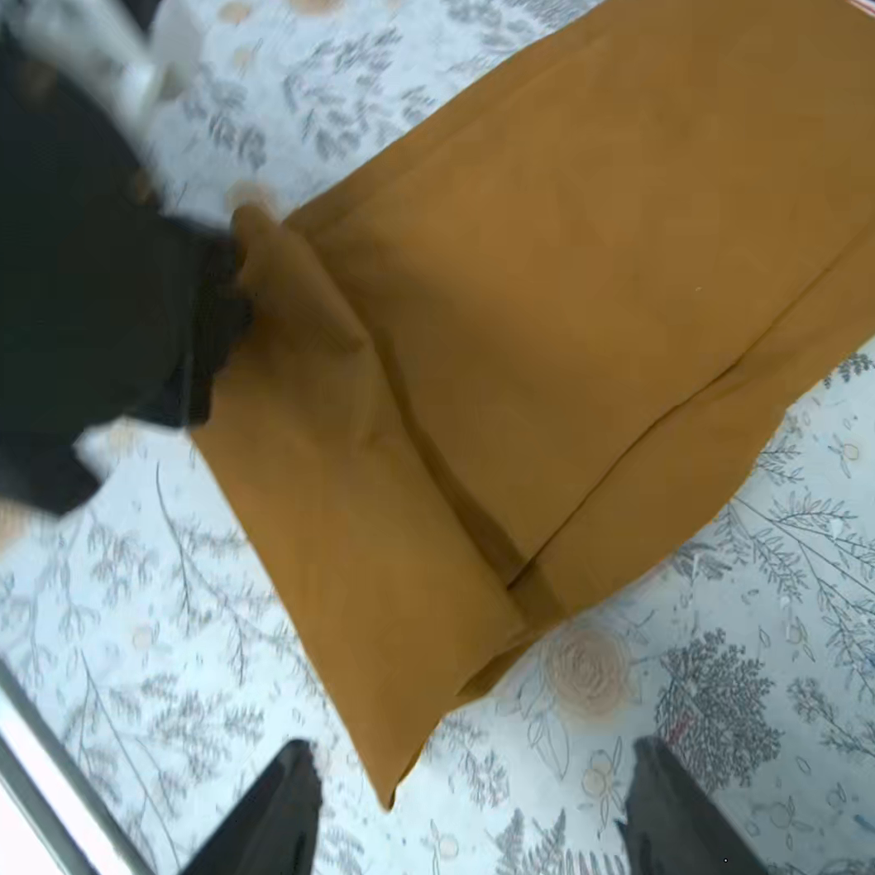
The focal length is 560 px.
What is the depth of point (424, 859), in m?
0.234
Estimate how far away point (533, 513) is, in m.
0.254
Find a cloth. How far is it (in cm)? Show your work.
Position in the image: (555, 308)
Edge pixels: (425, 122), (743, 477)
Apparent size = sqrt((743 - 425)**2 + (477 - 122)**2) = 477 px
Actual size ~ 25.4 cm
Distance = focal length * actual size / apparent size = 560 * 25.4 / 477 = 29.8 cm
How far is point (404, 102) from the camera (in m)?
0.353
